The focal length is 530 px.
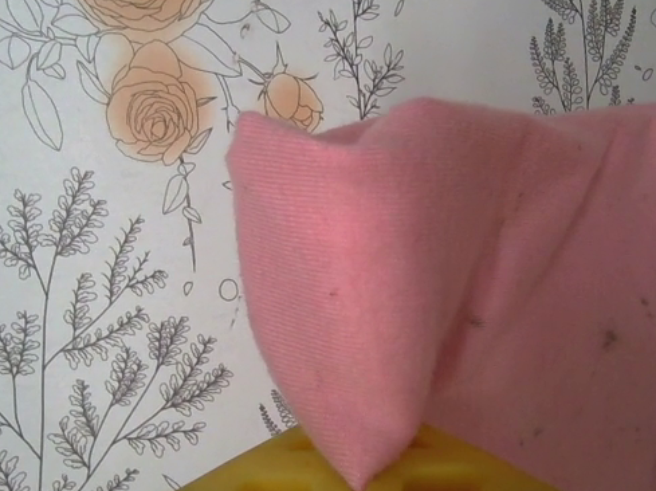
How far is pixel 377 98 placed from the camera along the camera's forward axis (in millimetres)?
156

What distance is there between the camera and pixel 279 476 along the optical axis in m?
0.071

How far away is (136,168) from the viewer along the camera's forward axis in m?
0.152

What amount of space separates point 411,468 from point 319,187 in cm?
4.0

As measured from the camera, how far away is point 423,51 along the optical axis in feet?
0.513

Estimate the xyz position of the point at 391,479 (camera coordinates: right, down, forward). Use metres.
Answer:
(0.008, 0.031, 0.069)

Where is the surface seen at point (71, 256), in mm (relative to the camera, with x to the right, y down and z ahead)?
(-73, 3, 152)

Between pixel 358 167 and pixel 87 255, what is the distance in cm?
11.2

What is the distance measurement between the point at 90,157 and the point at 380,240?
0.372 feet

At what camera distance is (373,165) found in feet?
0.225

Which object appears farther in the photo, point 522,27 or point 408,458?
point 522,27

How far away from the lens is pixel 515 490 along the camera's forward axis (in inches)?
2.56

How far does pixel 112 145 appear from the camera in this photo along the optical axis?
15.1 centimetres

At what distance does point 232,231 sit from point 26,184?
59mm

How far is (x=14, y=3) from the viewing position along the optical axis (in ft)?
0.483

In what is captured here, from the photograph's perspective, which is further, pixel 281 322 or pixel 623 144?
pixel 623 144

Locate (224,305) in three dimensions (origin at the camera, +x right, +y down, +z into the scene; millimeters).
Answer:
(-30, 18, 156)

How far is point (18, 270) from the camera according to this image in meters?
0.151

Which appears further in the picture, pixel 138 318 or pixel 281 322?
pixel 138 318

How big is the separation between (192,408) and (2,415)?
54 mm

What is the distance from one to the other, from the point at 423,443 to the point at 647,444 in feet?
0.387
